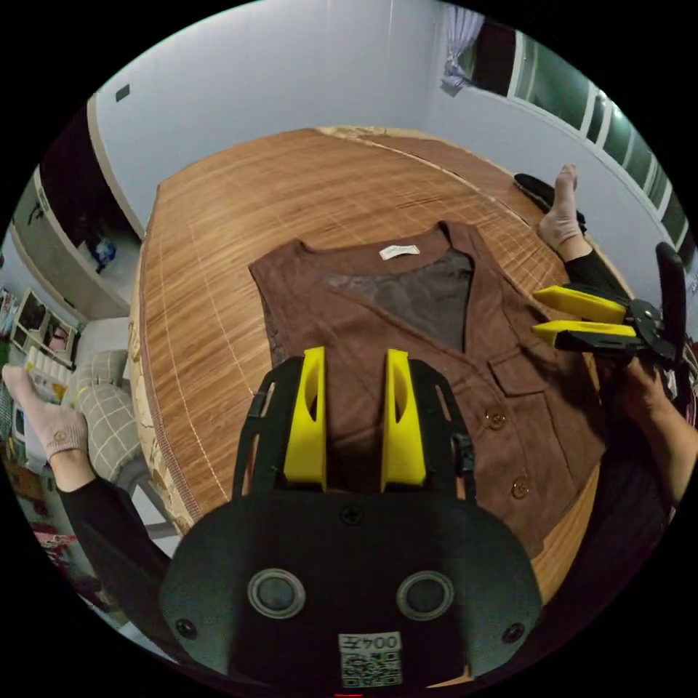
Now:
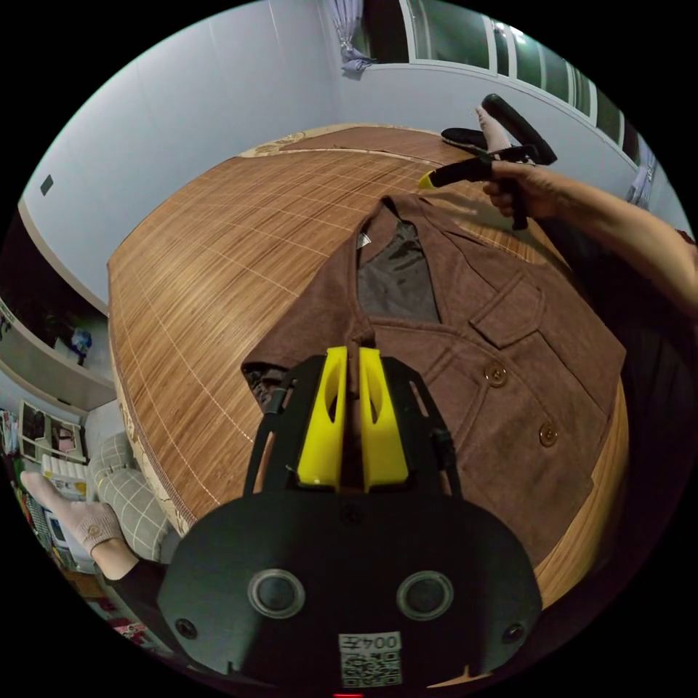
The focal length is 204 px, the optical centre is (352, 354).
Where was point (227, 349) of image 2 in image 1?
[259, 305]
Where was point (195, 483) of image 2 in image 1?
[184, 418]
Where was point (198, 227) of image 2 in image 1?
[260, 183]
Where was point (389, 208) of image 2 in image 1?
[443, 232]
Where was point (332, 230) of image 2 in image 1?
[388, 232]
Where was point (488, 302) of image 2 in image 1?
[509, 351]
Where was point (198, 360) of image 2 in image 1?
[226, 306]
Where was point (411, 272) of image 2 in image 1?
[450, 295]
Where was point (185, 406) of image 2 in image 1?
[199, 344]
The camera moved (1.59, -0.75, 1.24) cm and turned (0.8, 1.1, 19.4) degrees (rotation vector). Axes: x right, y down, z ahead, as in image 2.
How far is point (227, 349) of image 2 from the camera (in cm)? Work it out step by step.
Match in image 1: (259, 305)
Lens distortion: too large to triangulate
Depth ≈ 20.7 cm
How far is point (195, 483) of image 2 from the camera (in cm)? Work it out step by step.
Match in image 1: (184, 418)
Lens distortion: too large to triangulate
Depth ≈ 14.6 cm
